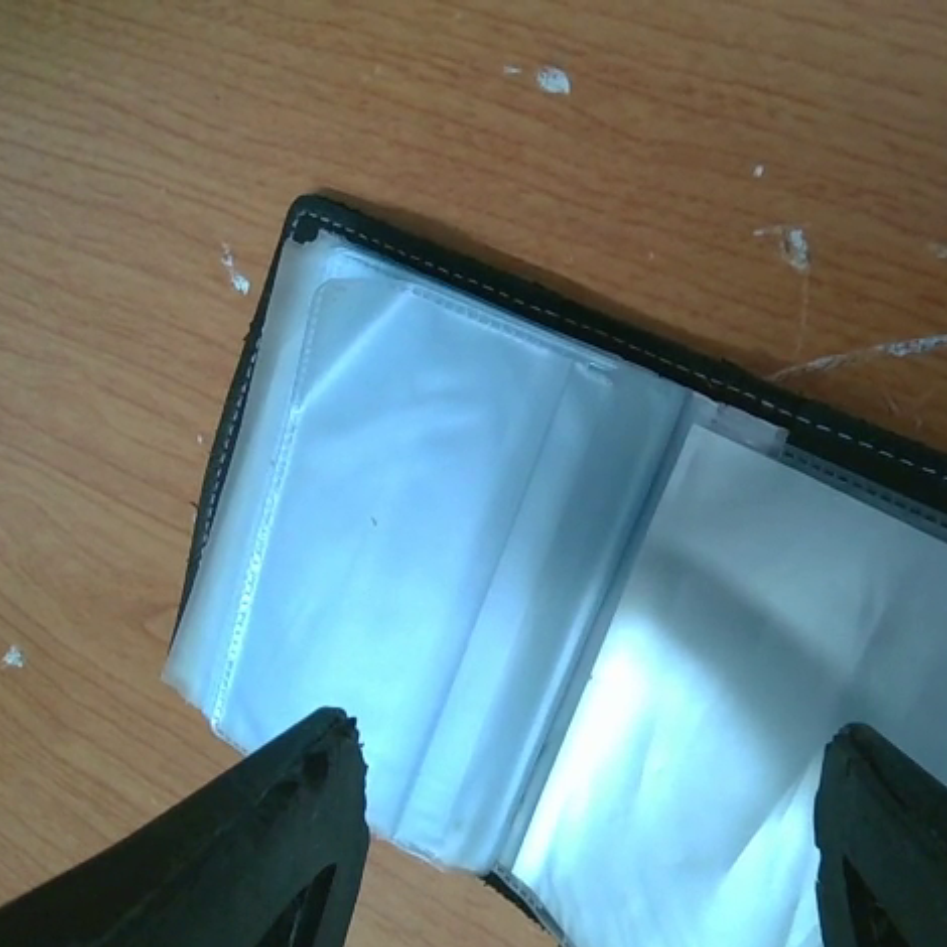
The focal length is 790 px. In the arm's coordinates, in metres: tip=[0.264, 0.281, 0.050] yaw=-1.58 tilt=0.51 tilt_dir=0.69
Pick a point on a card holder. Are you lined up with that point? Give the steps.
Card holder: pixel (599, 575)
Going straight down, the gripper lands at: (663, 673)
Error right in the image: about -0.011 m
Error up in the image: about 0.014 m
Image right, in the arm's axes = (cos(yaw), sin(yaw)) = (cos(-1.58), sin(-1.58)) = (-0.009, -1.000)
Image up, in the arm's axes = (-sin(yaw), cos(yaw)) = (1.000, -0.009)
Move = error right * image right + error up * image up = -0.011 * (-0.009, -1.000) + 0.014 * (1.000, -0.009) = (0.014, 0.011) m
New position = tip + move = (0.264, 0.281) + (0.014, 0.011) = (0.278, 0.292) m
Length of the move = sqrt(0.014^2 + 0.011^2) = 0.018 m
Lined up (within 0.02 m)? 0.018 < 0.02, so yes
